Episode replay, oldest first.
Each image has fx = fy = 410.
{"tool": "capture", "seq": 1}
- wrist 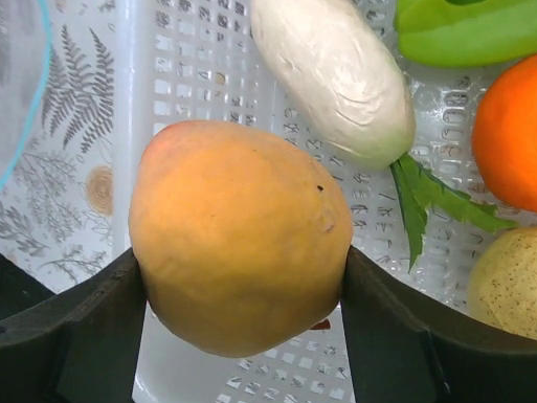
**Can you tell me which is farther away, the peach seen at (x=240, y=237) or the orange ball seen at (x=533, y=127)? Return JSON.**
{"result": "orange ball"}

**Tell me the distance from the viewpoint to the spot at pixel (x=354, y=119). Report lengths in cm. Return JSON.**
{"result_cm": 20}

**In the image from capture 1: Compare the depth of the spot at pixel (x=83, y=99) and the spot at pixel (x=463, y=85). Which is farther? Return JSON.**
{"result": "spot at pixel (x=83, y=99)"}

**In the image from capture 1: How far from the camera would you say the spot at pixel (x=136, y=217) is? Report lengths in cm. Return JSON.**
{"result_cm": 12}

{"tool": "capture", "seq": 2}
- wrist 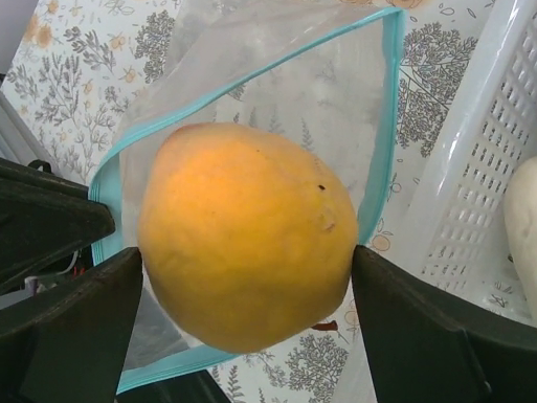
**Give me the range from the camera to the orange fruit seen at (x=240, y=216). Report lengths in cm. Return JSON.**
{"result_cm": 12}

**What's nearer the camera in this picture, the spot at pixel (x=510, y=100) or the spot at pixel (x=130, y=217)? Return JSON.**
{"result": "spot at pixel (x=130, y=217)"}

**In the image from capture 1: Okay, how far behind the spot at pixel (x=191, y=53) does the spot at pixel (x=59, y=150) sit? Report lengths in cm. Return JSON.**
{"result_cm": 14}

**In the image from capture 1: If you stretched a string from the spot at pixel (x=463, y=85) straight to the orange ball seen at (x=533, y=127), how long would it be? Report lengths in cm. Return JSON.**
{"result_cm": 7}

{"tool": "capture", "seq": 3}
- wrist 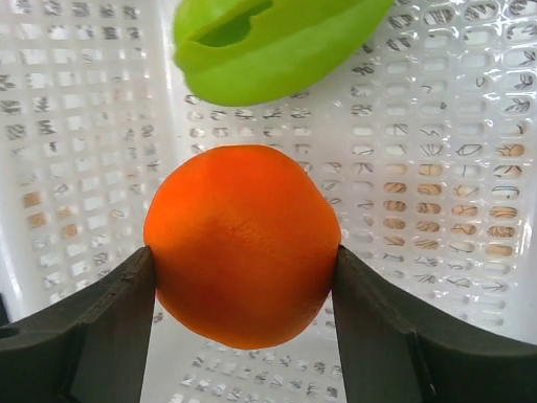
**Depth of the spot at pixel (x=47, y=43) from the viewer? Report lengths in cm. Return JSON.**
{"result_cm": 18}

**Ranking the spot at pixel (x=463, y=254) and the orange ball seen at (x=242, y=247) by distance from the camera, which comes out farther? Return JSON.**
{"result": "spot at pixel (x=463, y=254)"}

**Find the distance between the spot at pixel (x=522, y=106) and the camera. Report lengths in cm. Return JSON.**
{"result_cm": 18}

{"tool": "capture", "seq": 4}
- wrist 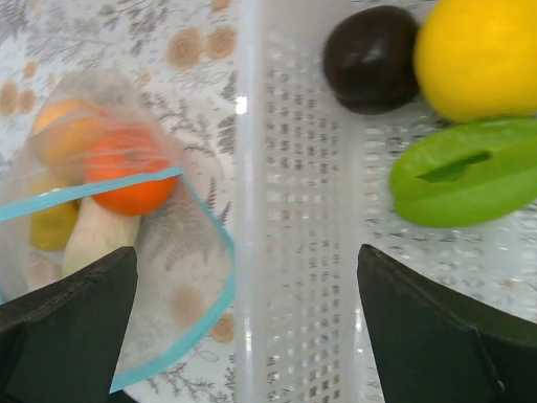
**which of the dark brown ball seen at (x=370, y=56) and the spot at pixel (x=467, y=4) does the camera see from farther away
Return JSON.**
{"result": "dark brown ball seen at (x=370, y=56)"}

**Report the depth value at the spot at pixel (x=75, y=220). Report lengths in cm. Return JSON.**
{"result_cm": 38}

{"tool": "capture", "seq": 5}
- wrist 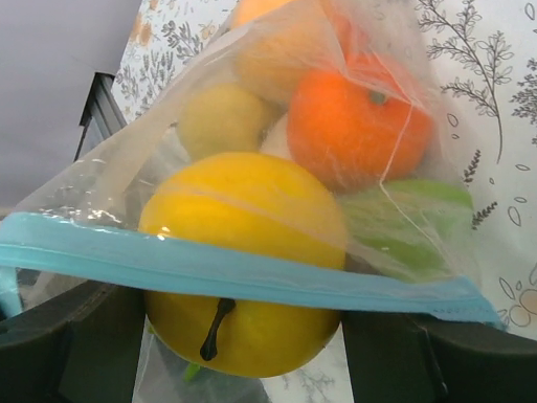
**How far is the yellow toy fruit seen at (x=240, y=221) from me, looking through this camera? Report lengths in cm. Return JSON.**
{"result_cm": 11}

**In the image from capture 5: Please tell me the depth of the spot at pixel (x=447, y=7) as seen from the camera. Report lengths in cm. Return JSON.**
{"result_cm": 23}

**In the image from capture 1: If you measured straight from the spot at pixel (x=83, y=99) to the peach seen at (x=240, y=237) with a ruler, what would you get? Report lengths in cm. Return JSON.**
{"result_cm": 28}

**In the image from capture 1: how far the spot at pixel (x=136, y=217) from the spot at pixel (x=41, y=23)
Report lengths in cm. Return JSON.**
{"result_cm": 31}

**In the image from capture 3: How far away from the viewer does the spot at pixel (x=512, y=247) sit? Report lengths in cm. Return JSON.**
{"result_cm": 19}

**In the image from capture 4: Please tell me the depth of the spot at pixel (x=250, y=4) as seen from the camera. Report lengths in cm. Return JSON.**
{"result_cm": 23}

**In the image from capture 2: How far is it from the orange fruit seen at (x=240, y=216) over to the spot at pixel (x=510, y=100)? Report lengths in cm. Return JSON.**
{"result_cm": 16}

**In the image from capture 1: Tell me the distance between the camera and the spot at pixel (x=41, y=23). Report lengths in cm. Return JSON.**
{"result_cm": 34}

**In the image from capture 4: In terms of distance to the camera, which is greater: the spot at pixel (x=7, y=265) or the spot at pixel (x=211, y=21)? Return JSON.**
{"result": "spot at pixel (x=211, y=21)"}

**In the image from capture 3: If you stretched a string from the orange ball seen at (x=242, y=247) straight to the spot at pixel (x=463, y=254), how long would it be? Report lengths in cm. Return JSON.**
{"result_cm": 13}

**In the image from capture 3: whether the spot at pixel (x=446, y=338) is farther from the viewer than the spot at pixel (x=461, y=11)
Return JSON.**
{"result": false}

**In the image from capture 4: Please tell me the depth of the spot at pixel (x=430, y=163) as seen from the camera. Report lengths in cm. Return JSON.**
{"result_cm": 23}

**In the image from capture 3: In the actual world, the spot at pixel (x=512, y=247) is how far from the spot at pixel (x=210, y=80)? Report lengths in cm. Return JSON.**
{"result_cm": 16}

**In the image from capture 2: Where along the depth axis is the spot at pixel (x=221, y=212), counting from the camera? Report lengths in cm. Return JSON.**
{"result_cm": 12}

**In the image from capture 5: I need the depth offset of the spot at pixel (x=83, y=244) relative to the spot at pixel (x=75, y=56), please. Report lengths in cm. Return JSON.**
{"result_cm": -47}

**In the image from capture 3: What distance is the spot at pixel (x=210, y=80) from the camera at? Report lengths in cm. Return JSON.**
{"result_cm": 18}

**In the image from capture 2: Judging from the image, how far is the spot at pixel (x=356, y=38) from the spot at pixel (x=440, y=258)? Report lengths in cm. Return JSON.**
{"result_cm": 19}

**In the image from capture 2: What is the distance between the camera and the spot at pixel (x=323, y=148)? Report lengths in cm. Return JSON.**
{"result_cm": 33}

